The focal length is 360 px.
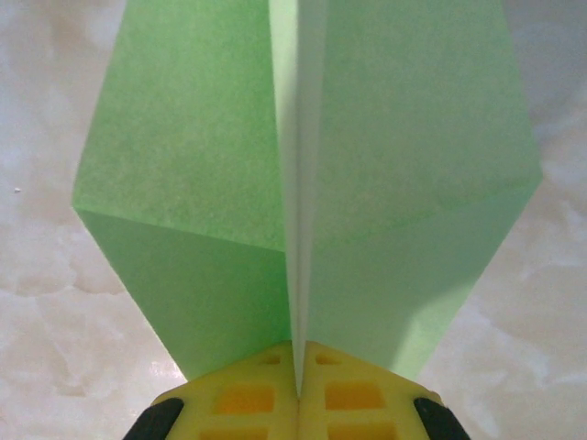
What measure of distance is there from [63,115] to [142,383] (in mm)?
98

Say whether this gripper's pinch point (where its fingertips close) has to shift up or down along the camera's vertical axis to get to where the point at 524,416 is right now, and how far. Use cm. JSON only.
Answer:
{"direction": "down", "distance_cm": 3.0}

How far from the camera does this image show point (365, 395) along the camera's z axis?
71mm

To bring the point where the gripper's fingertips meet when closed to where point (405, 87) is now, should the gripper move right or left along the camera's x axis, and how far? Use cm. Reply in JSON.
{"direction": "right", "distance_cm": 2.8}

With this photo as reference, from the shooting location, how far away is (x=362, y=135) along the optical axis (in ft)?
0.293

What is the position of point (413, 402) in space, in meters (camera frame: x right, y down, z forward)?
(0.021, 0.031, 0.062)

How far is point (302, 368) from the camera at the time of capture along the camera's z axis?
72 mm

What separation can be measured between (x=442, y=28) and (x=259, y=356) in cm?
9.6

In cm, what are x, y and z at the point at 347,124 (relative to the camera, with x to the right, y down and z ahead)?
(1.3, -2.5, 8.9)

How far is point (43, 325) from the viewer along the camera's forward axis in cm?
13.2

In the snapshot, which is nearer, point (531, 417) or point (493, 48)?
point (493, 48)

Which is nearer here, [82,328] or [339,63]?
[339,63]

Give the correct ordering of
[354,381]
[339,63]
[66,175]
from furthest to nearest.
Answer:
1. [66,175]
2. [339,63]
3. [354,381]

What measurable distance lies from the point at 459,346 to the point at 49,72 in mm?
158

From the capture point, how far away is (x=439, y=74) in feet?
0.308

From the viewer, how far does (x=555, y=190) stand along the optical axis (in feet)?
0.346

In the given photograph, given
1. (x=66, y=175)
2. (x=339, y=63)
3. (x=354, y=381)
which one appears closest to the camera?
(x=354, y=381)

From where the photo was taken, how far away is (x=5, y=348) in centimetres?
13.6

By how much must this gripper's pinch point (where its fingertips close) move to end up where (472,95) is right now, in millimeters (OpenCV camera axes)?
(47, -69, 2)

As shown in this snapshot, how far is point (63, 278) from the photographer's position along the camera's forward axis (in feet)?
0.417

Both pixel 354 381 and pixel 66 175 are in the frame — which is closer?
pixel 354 381

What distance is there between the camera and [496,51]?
9.6cm

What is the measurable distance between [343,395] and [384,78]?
0.249 feet

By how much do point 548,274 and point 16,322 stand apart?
0.608 feet

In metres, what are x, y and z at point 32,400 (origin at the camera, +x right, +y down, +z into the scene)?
(-0.102, 0.069, 0.140)

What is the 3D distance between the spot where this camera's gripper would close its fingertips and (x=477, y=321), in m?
0.063
